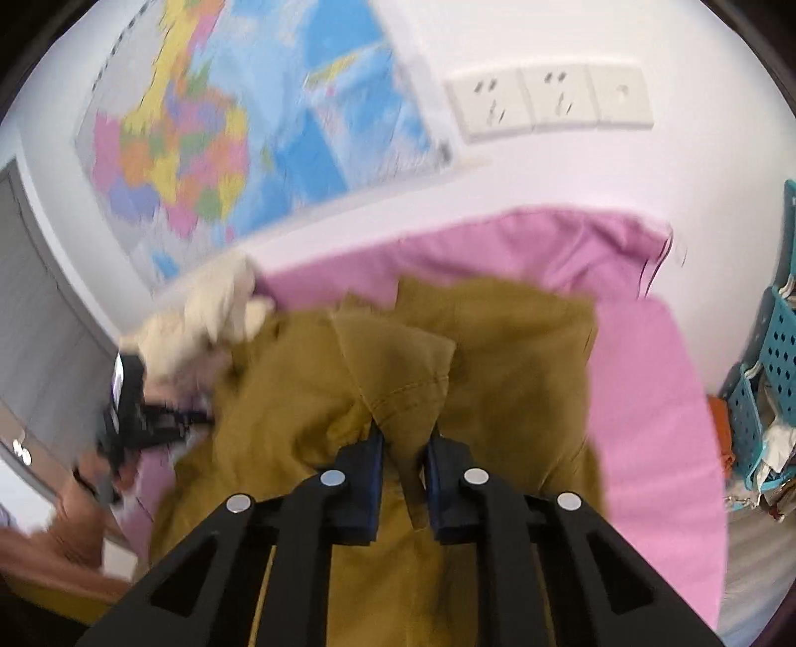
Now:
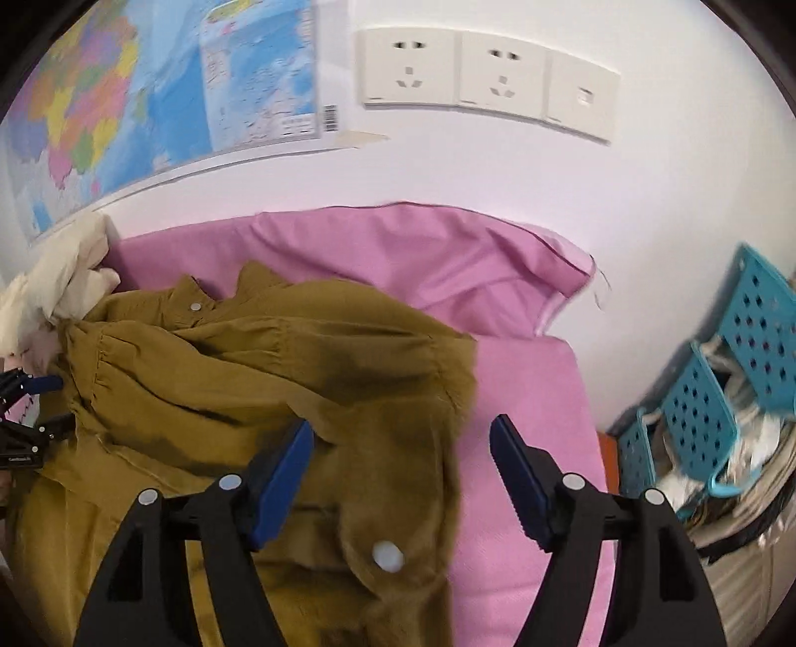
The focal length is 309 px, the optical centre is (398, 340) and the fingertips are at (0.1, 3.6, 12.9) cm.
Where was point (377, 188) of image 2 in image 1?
[494, 201]
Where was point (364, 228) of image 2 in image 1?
[492, 235]
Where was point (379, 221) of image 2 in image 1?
[503, 227]
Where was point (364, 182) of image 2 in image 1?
[483, 198]
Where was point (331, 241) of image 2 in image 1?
[469, 249]
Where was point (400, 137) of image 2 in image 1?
[500, 158]
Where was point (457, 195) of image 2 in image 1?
[555, 196]
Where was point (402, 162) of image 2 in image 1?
[508, 177]
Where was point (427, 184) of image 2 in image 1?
[530, 191]
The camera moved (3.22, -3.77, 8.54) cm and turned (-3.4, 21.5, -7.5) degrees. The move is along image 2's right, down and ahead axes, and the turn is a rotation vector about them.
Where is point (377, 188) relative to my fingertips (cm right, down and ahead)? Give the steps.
Same point in image 1: (494, 201)
Lens distortion: too large to triangulate
Estimated depth ≈ 29.8 cm
Right of the camera ≈ -2.3 cm
Down from the camera ≈ -16.0 cm
From the fingertips = (right, down, depth) − fingertips = (-2.3, -16.0, 29.8) − (0.1, 3.6, 12.9) = (-2.4, -19.6, 16.9) cm
Between the fingers? no
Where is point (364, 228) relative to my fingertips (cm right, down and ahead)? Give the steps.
Same point in image 1: (492, 235)
Lens distortion: too large to triangulate
Estimated depth ≈ 31.1 cm
Right of the camera ≈ -3.6 cm
Down from the camera ≈ -11.8 cm
From the fingertips = (right, down, depth) − fingertips = (-3.6, -11.8, 31.1) − (0.1, 3.6, 12.9) = (-3.7, -15.4, 18.2) cm
Between the fingers? no
